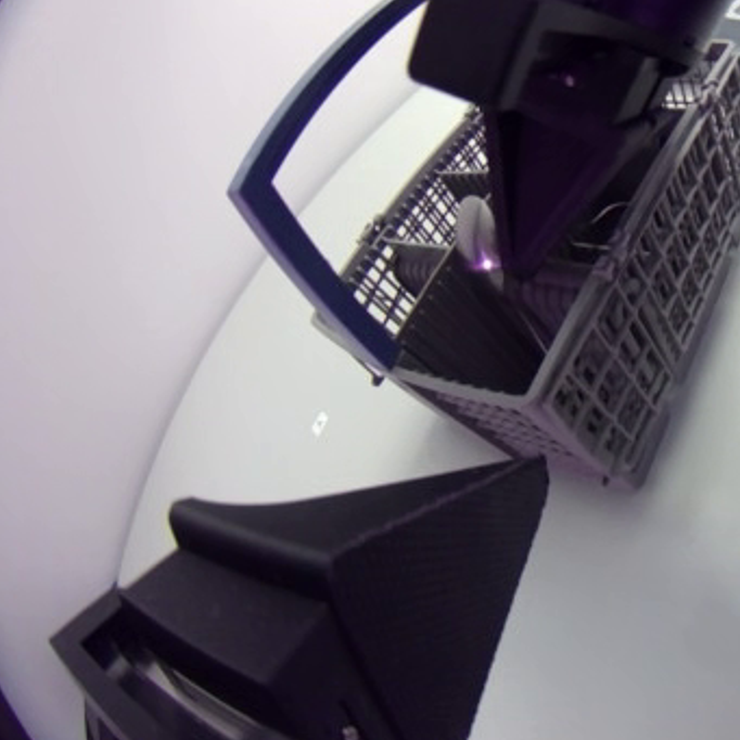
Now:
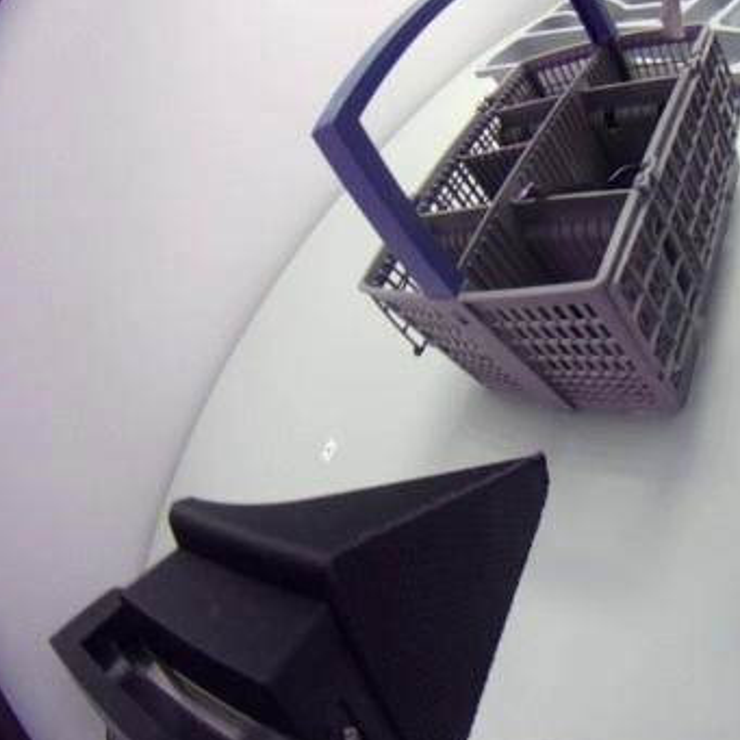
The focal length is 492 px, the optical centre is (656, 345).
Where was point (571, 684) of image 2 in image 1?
[563, 671]
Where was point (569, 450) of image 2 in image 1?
hidden
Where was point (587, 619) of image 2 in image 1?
[581, 605]
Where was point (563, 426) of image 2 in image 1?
hidden
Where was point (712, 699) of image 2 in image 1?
[708, 690]
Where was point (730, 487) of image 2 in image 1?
[733, 474]
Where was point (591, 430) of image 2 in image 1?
hidden
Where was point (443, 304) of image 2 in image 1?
moved
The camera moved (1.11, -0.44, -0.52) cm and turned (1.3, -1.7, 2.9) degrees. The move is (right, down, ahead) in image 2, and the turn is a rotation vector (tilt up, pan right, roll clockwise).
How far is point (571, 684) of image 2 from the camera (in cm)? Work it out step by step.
Same point in image 1: (563, 671)
Lens distortion: too large to triangulate
Estimated depth ~ 20.2 cm
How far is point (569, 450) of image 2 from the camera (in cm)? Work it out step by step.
Same point in image 1: hidden, so can't triangulate
Estimated depth ~ 27.3 cm
